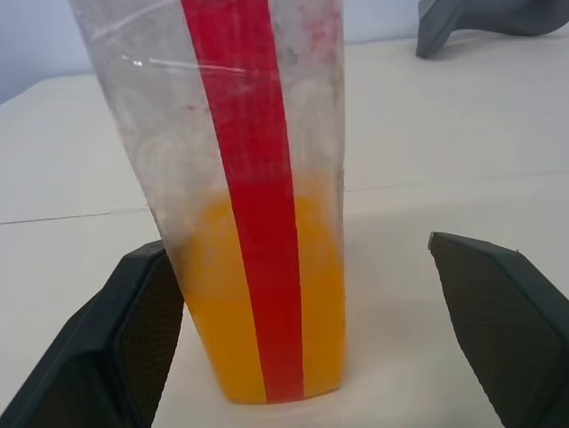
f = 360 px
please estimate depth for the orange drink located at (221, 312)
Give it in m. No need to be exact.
0.08 meters
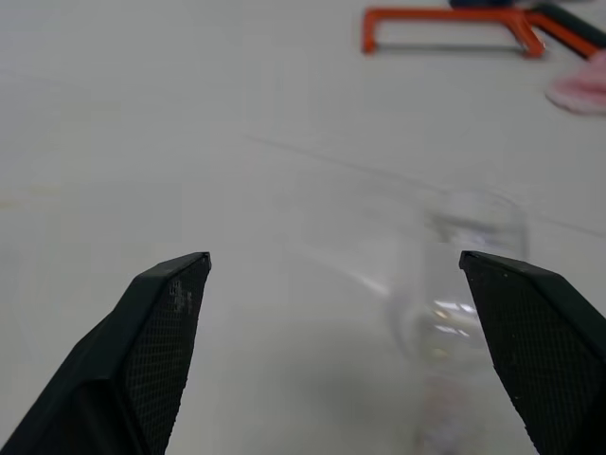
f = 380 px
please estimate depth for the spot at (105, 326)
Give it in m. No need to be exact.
0.06 meters
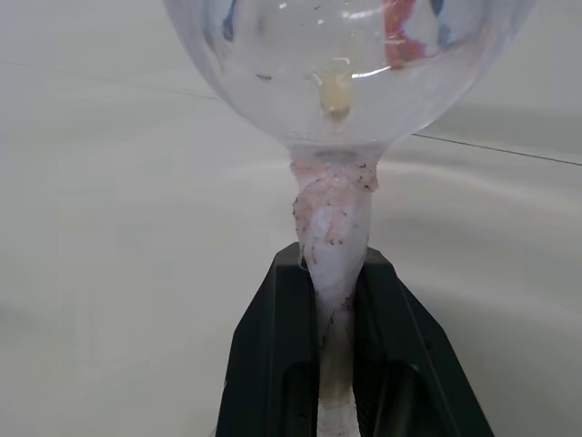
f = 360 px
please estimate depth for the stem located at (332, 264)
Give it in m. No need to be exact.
0.07 meters
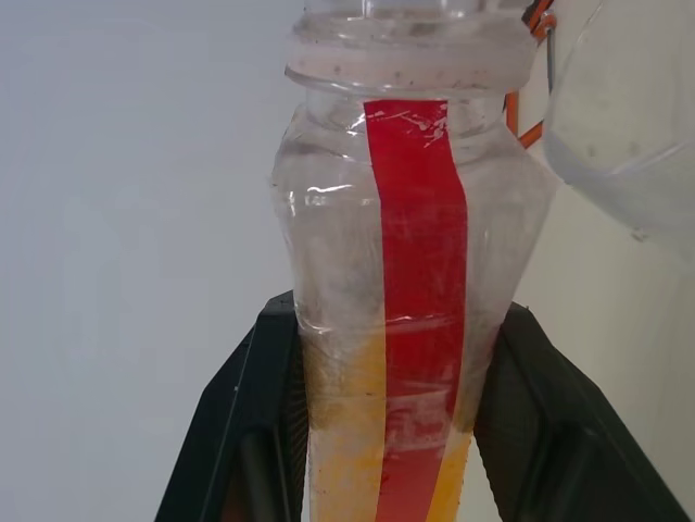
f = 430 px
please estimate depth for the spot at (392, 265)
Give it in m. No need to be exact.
0.06 meters
